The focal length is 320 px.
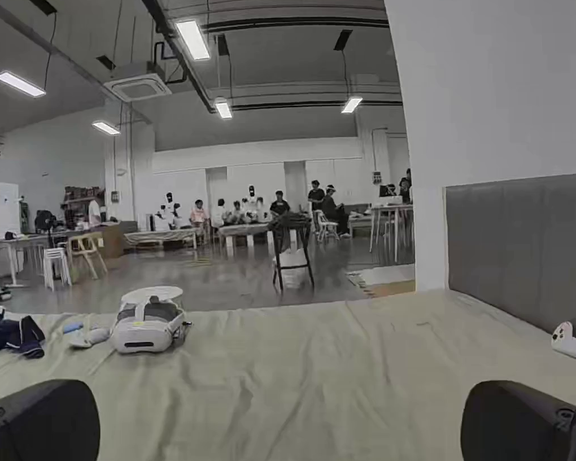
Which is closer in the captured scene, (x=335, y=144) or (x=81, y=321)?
(x=81, y=321)

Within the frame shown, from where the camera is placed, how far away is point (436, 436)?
14.48 inches

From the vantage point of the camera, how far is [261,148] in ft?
23.68

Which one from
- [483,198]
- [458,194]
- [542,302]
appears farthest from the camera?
[458,194]

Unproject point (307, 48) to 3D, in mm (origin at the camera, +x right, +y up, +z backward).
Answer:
(497, 4506, -7138)

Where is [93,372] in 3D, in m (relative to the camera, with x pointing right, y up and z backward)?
(-0.438, -0.320, -0.593)

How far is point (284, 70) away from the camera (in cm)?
762.2

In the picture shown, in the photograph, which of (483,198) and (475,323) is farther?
(483,198)

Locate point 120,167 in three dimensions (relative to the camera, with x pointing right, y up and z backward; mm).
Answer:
(-4056, 1539, -7032)

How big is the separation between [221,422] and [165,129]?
26.018 feet

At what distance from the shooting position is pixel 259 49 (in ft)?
22.98

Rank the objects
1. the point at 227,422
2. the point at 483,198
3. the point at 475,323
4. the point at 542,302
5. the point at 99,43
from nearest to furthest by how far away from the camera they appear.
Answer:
the point at 227,422
the point at 542,302
the point at 475,323
the point at 483,198
the point at 99,43

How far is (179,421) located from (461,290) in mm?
981

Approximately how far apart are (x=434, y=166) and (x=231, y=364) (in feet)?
3.75

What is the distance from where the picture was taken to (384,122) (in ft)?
24.14

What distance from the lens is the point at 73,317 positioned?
3.231ft

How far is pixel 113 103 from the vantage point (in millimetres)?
7257

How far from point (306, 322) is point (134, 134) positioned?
7961 mm

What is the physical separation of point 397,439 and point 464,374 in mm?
231

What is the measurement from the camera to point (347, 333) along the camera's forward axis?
799mm

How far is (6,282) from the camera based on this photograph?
3517 millimetres

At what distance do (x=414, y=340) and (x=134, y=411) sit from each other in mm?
622

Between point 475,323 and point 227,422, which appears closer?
point 227,422
